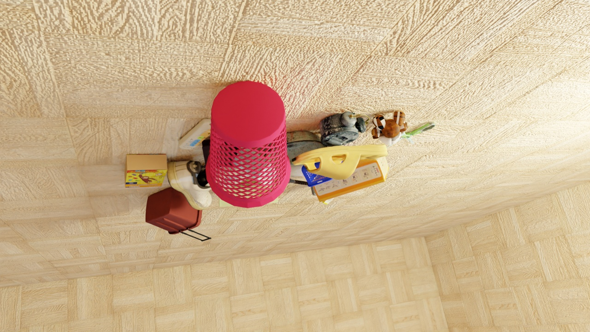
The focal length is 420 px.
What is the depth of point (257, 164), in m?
1.02
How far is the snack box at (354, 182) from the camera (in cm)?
120.5
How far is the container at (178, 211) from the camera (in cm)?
132.0
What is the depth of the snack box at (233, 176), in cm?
119.0
